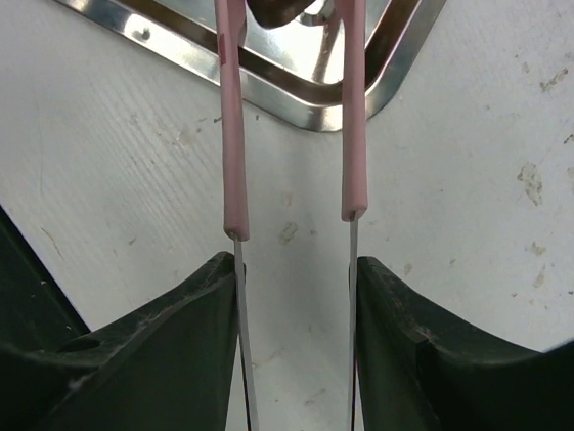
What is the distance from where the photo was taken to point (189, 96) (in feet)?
0.65

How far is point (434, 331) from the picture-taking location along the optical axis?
80 mm

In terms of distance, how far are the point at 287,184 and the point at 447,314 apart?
0.13 metres

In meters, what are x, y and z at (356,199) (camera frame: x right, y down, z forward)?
(0.020, -0.005, 0.129)

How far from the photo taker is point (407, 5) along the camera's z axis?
189 millimetres

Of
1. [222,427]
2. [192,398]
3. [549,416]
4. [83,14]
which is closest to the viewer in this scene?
[549,416]

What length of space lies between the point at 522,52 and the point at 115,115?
0.19 meters

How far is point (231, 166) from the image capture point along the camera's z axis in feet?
0.44

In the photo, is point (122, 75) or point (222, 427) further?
point (122, 75)

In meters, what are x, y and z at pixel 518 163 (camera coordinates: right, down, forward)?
(0.113, -0.026, 0.212)

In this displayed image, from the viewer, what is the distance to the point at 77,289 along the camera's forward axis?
0.22 m

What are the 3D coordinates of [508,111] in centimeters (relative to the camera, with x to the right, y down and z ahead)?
(10.6, -5.0, 20.6)

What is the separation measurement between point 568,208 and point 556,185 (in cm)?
1.4

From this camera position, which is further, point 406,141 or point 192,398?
point 406,141

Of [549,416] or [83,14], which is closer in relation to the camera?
[549,416]

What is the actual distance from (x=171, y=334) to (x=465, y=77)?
0.18 meters

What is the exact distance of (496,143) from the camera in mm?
210

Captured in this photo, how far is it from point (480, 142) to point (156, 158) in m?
0.15

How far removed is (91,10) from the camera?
7.24 inches

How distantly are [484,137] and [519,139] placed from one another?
0.70 inches

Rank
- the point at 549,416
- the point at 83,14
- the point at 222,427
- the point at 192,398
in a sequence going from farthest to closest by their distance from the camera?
the point at 83,14
the point at 222,427
the point at 192,398
the point at 549,416

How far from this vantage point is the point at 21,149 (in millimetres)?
202

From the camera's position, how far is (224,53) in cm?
12.9
